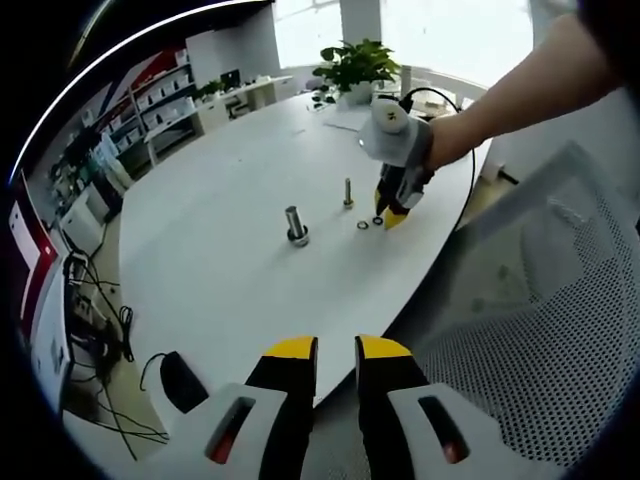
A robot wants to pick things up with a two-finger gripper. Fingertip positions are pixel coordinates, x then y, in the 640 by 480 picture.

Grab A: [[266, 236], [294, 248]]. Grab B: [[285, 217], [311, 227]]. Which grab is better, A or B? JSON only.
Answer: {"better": "B", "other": "misses"}

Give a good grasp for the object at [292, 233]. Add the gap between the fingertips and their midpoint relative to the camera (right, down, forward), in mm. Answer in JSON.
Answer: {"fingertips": [[275, 230], [315, 219]], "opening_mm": 64, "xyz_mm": [-57, -27, 323]}

